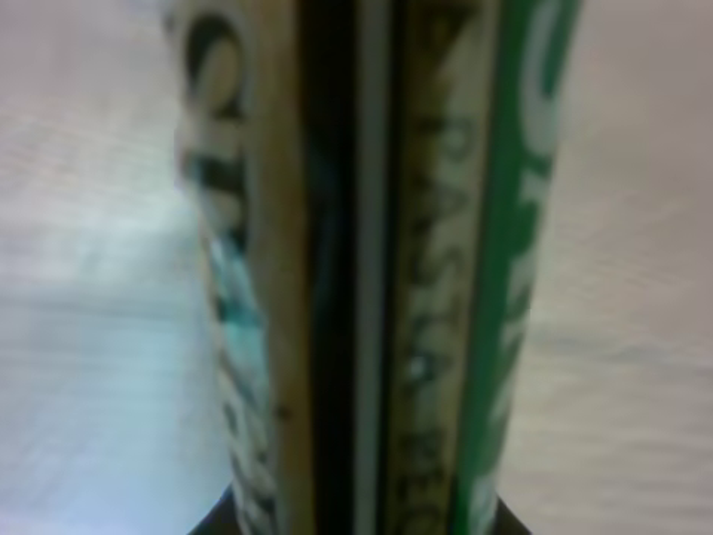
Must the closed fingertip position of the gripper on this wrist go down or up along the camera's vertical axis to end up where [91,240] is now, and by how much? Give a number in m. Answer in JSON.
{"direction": "up", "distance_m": 0.045}

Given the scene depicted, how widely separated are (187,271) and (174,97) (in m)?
0.068

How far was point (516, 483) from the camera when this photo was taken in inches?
8.37

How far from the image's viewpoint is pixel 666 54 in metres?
0.221

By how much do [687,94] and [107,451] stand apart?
0.296m

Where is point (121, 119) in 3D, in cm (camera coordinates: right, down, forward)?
(-9.0, -5.7, 18.4)

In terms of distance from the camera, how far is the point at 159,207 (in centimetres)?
18.7

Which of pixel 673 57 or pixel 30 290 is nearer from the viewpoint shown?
pixel 30 290

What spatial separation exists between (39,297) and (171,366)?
0.180 ft

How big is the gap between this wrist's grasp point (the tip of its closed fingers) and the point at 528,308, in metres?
0.141

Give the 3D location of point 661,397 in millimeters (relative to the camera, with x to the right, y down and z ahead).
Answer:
(143, 61, 224)

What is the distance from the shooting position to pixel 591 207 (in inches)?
8.51

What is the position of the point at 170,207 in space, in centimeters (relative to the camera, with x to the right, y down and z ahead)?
(-7.2, -2.3, 18.7)

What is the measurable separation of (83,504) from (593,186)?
0.249 metres

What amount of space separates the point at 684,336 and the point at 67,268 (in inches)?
10.61

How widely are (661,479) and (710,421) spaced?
3.7cm

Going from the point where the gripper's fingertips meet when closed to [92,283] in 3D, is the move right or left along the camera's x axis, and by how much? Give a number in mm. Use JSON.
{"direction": "left", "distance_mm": 101}

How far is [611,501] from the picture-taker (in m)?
0.220

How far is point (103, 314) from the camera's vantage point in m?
0.184

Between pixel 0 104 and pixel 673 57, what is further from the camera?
pixel 673 57

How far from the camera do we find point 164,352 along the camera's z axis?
0.188 meters

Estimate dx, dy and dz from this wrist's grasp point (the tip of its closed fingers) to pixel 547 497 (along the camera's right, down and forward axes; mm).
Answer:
(85, 69, 120)

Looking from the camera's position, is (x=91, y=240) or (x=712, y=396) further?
(x=712, y=396)

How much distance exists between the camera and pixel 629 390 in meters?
0.221

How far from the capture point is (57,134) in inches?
7.11
